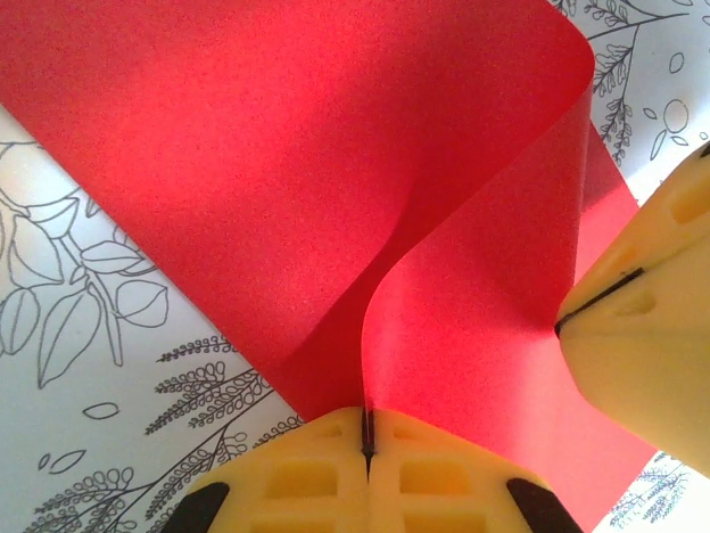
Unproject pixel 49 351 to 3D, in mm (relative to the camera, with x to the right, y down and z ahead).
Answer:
(-53, 15, 76)

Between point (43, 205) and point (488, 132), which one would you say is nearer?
point (43, 205)

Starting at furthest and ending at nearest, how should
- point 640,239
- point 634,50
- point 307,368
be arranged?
1. point 634,50
2. point 307,368
3. point 640,239

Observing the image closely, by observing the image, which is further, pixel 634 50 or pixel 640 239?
pixel 634 50

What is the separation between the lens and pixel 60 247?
0.076m

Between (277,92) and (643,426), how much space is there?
0.269 feet

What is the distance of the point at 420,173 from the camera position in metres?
0.095

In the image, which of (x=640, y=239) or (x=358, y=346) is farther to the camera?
(x=358, y=346)

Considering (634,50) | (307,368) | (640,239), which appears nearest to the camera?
(640,239)

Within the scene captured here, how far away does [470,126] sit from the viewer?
3.86 inches

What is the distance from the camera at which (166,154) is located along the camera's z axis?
0.080 metres

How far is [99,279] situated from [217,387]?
29 mm

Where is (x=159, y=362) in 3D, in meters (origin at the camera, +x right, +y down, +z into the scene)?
(-0.036, 0.018, 0.082)

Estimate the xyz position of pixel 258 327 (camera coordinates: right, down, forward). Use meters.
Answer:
(-0.019, 0.012, 0.087)

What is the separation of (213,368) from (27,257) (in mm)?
37

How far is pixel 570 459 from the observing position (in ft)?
0.372

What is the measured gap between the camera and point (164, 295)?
8.1 cm

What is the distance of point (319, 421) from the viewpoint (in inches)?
3.27

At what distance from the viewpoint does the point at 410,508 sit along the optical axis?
5.6 cm

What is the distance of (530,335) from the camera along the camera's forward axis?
10.5 centimetres

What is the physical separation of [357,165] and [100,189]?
48 mm

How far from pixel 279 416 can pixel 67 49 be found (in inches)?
2.99

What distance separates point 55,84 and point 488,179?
0.279 ft
